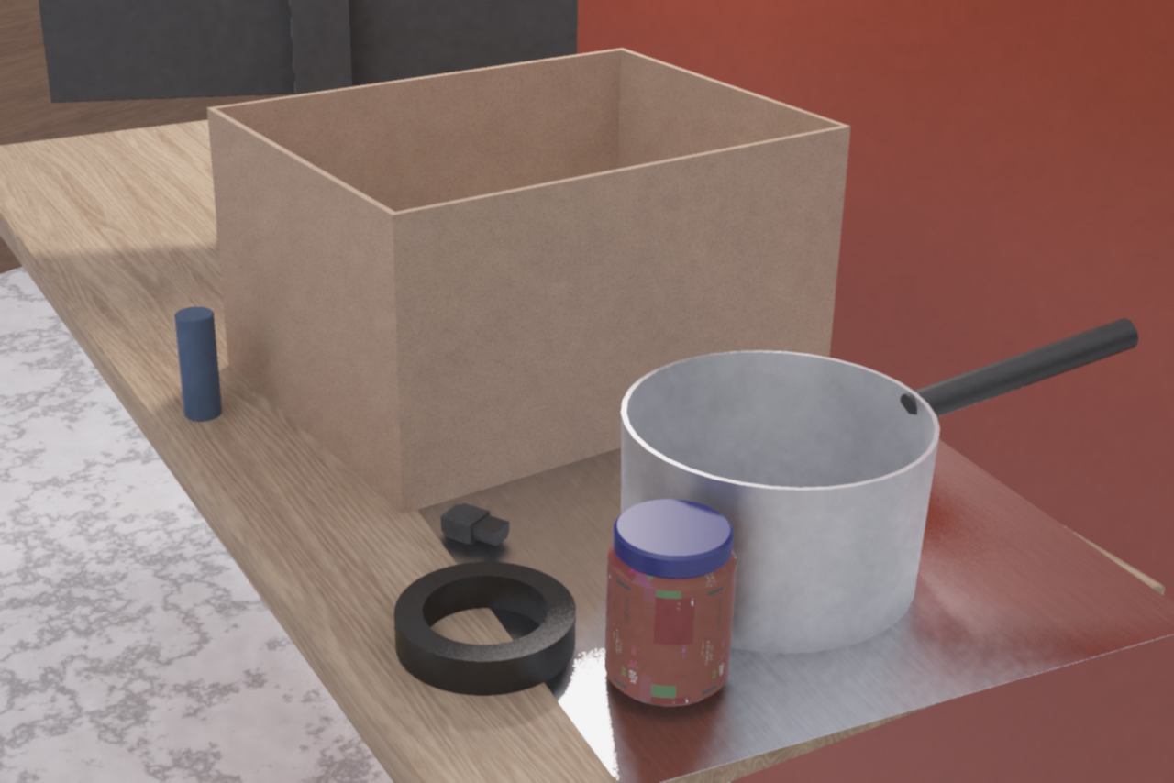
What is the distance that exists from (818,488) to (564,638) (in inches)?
6.85

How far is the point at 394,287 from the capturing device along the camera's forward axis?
1050 mm

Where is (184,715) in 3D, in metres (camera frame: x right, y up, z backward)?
(-0.555, -0.448, -2.214)

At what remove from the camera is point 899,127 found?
155.9 centimetres

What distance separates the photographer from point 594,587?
104.1 cm

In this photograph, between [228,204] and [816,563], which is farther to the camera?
[228,204]

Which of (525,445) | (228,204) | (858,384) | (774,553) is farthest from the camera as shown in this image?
(228,204)

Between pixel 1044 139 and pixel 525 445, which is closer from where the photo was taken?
pixel 525 445

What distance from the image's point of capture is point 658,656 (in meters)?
0.905

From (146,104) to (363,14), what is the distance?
8.311ft

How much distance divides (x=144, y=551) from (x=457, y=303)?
5.507 feet

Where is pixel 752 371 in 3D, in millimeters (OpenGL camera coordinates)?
(114, 14, -1108)

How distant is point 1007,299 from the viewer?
147.6cm

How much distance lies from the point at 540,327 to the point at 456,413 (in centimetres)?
8.6

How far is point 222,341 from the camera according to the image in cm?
138.9

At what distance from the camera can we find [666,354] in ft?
3.979

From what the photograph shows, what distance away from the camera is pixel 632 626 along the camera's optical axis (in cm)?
90.5
